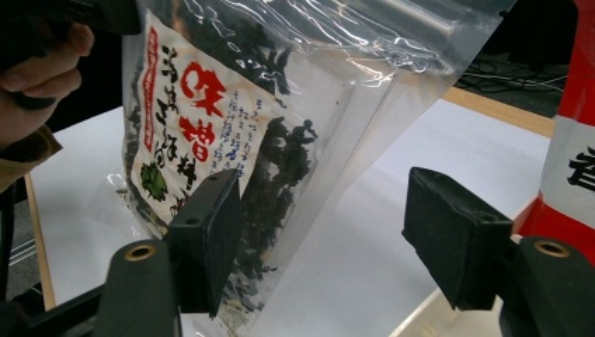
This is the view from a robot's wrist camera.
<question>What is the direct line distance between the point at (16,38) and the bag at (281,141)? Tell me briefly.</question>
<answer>My estimate is 18.0 centimeters.</answer>
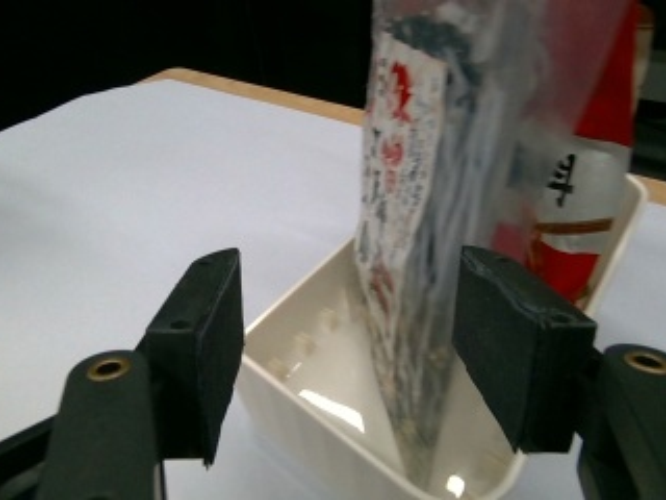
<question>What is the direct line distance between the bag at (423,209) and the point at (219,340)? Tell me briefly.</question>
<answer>My estimate is 9.9 centimeters.</answer>
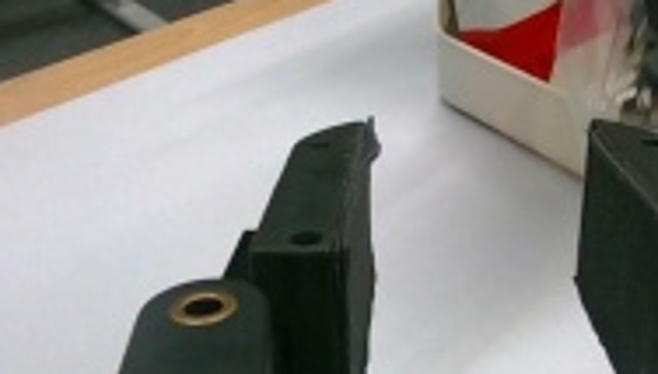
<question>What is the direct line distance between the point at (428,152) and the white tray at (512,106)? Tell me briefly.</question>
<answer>My estimate is 5.3 centimeters.</answer>
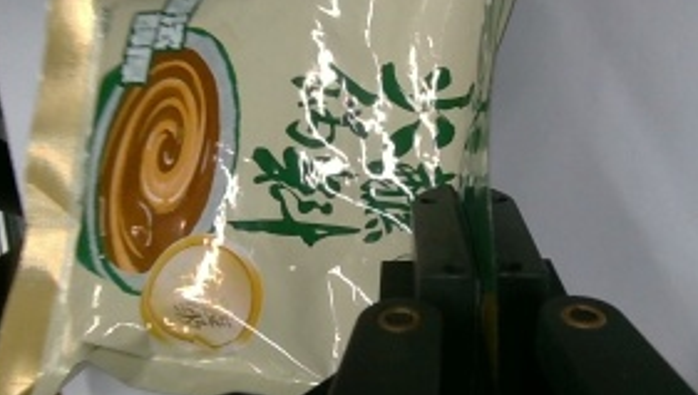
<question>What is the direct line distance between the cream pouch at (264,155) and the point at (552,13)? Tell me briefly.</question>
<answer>My estimate is 7.8 centimeters.</answer>
